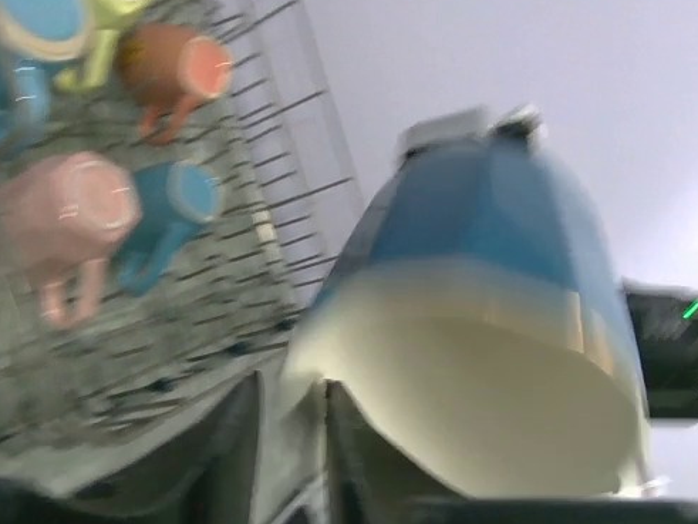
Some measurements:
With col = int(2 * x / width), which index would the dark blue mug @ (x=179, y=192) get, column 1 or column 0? Column 0.
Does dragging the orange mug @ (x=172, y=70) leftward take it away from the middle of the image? Yes.
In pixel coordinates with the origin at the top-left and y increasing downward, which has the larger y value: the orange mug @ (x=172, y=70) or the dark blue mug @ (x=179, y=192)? The dark blue mug.
